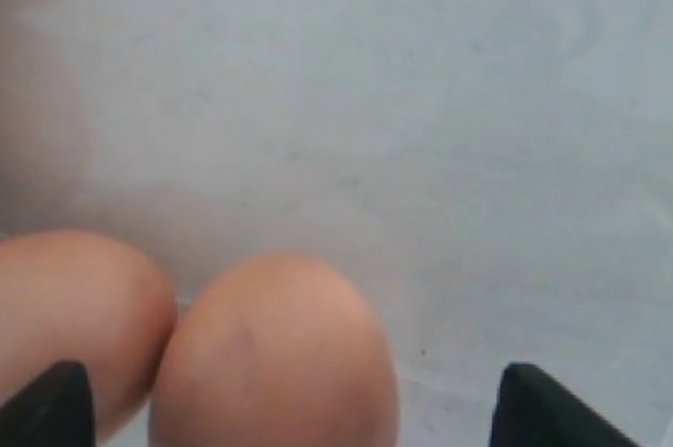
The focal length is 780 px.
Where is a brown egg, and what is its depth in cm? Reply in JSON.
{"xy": [273, 428], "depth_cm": 11.7}
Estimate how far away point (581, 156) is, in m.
0.145
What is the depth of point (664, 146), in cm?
14.1
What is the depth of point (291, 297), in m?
0.124
